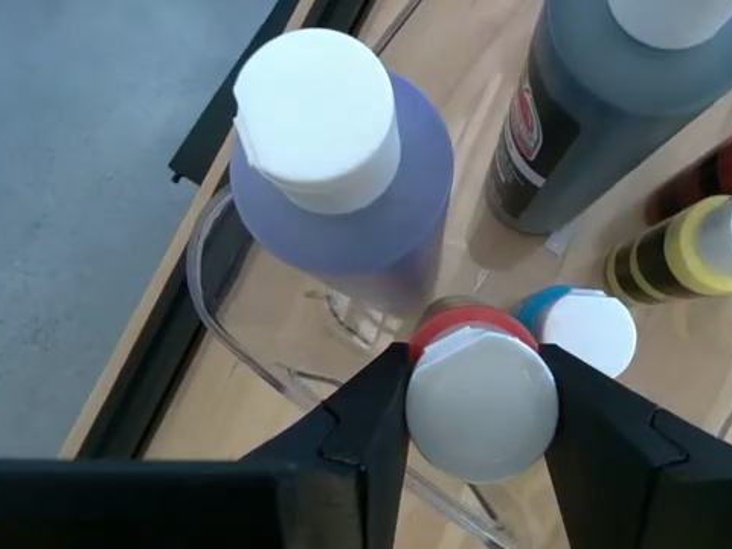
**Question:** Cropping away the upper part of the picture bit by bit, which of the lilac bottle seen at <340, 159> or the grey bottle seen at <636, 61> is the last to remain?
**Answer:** The lilac bottle

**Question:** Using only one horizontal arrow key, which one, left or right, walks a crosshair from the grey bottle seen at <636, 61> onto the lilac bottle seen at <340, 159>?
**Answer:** Left

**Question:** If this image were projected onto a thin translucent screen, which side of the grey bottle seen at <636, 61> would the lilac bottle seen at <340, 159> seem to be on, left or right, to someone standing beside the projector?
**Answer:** Left

